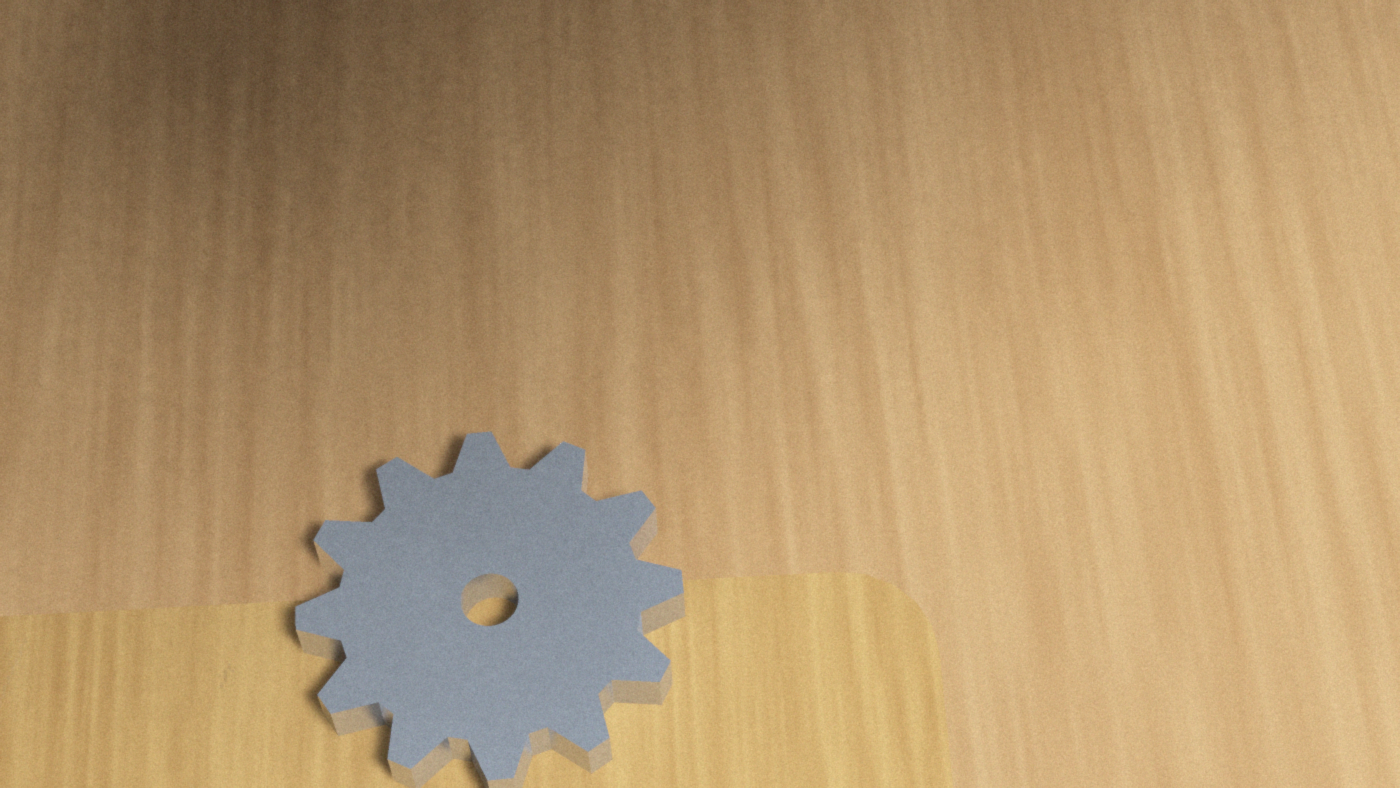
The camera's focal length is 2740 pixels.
Determine whether point (785, 780) is located at a distance greater than 50 centimeters from the camera.
Answer:
no
What's the camera's distance to point (562, 749)? (in centimeters)
Answer:
roughly 35.5 centimeters
Estimate the camera's range to the gear located at (512, 663). (in centimeters)
Answer:
roughly 35.6 centimeters
Depth of point (341, 523) from the viewer? (in centimeters)
Answer:
roughly 36.7 centimeters
Between point (300, 40) and point (462, 620), what's closest to the camera?
Answer:
point (462, 620)
the depth at point (556, 723)? (in centimeters)
Answer:
roughly 35.2 centimeters
camera to point (1398, 199) distance pls
(in centimeters)
Answer:
roughly 39.9 centimeters
Any idea how far point (556, 723) is from the gear located at (512, 663)? (in centimeters)
Answer:
roughly 1.0 centimeters
